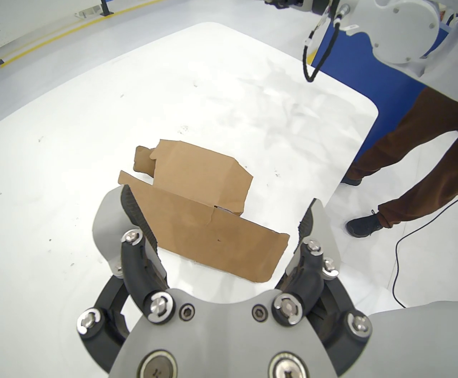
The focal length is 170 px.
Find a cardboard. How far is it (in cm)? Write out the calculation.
Position in the image: (196, 181)
Edges: (120, 172), (288, 239)
Size in pixels = sqrt((288 - 120)**2 + (239 - 172)**2) = 181 px
Physical size ~ 22.5 cm
Depth = focal length * physical size / size in pixels = 170 * 22.5 / 181 = 21.1 cm
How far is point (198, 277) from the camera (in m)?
0.22
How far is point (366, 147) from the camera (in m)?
0.90
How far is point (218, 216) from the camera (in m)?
0.20
